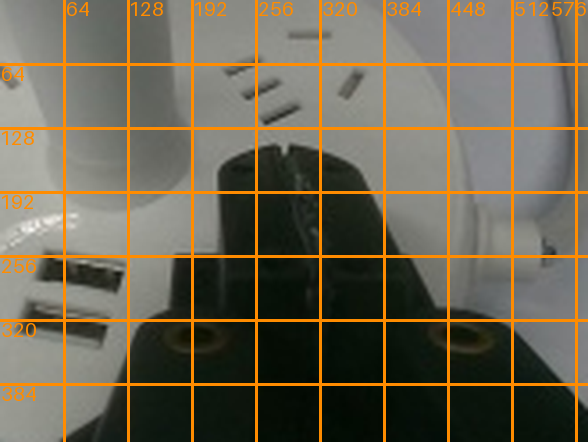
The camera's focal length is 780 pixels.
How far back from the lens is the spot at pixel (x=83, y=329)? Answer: About 0.113 metres.
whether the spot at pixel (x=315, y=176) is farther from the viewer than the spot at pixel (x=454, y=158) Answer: no
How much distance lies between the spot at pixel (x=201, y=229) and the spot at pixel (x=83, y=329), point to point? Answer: Around 0.024 metres.
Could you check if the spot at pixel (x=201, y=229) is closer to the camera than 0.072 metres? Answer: no
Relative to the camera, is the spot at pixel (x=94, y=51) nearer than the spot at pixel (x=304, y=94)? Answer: yes
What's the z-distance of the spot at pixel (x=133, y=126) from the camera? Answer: Close to 0.112 metres.
